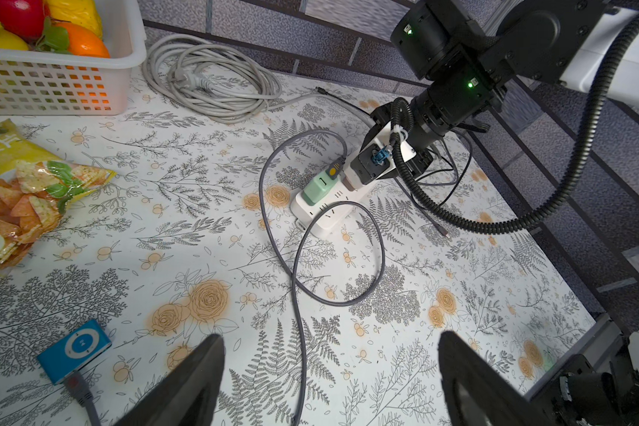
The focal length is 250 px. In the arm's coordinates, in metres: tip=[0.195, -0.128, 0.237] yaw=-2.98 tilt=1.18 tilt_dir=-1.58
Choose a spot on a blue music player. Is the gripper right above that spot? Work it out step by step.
Blue music player: at (83, 344)
Where the gripper would land: (245, 391)
Gap right in the image ≈ -0.147 m
Gap up in the image ≈ 0.029 m
Image right, in the arm's axes = (cos(yaw), sin(yaw)) = (cos(-2.98), sin(-2.98)) = (-0.987, -0.161)
Image up, in the arm's axes = (-sin(yaw), cos(yaw)) = (0.161, -0.987)
Move = gap right · image right + gap up · image up = -0.147 · (-0.987, -0.161) + 0.029 · (0.161, -0.987) = (0.150, -0.005) m
New position = tip + move = (0.195, -0.128) + (0.150, -0.005) = (0.345, -0.133) m
Distance to move = √(0.150² + (-0.005)²) = 0.150 m
Lined up (within 0.02 m)? 0.150 ≥ 0.02, so no
